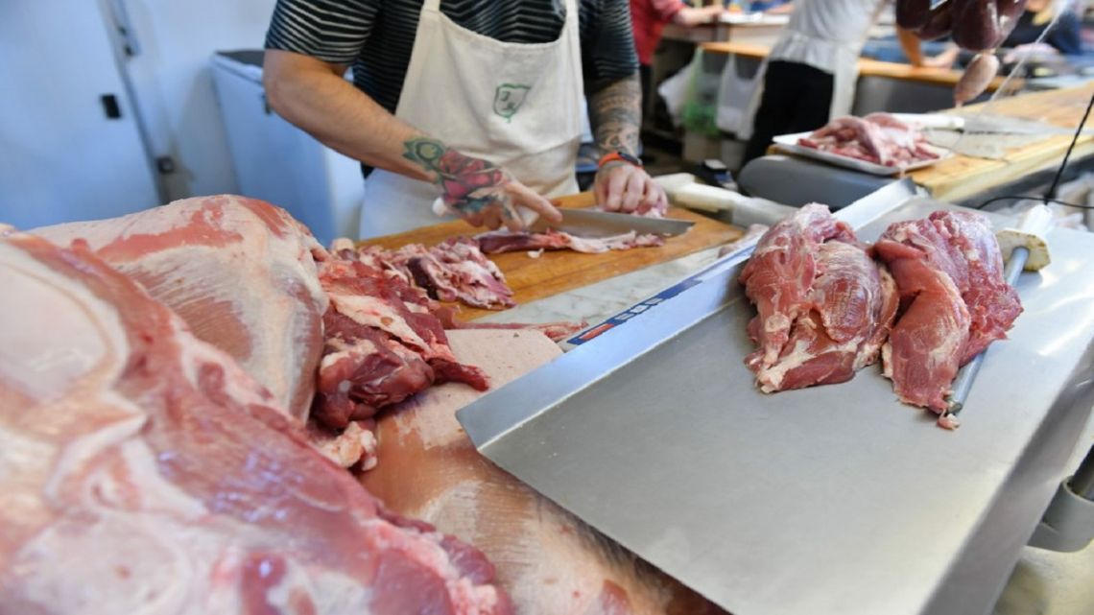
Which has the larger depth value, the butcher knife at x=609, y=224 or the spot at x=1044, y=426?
The butcher knife at x=609, y=224.
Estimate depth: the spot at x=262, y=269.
61.1 centimeters.
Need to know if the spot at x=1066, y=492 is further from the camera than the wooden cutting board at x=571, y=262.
No.
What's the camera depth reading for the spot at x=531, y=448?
62.8 centimeters.
